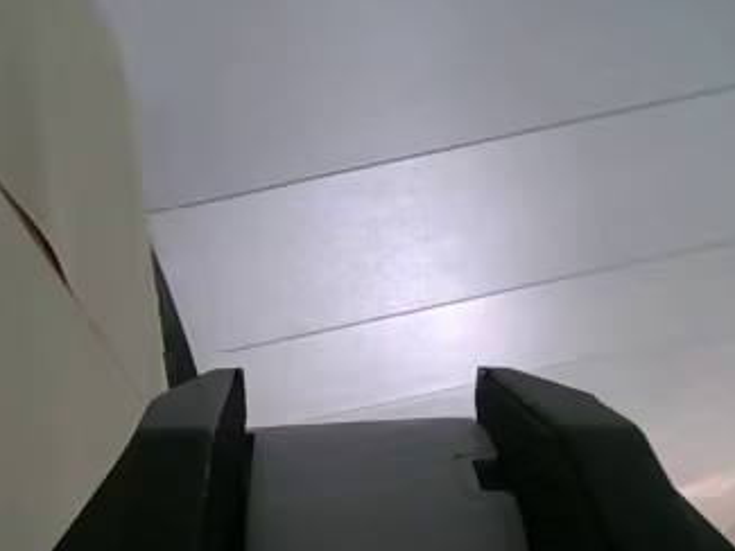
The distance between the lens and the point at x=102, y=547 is 6.3 centimetres.
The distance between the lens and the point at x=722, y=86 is 95.7 centimetres.
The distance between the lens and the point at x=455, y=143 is 97.7 centimetres.
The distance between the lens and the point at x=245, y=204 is 99.3 centimetres.
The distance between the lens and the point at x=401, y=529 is 8.0 centimetres.
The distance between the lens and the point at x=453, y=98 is 94.1 centimetres.
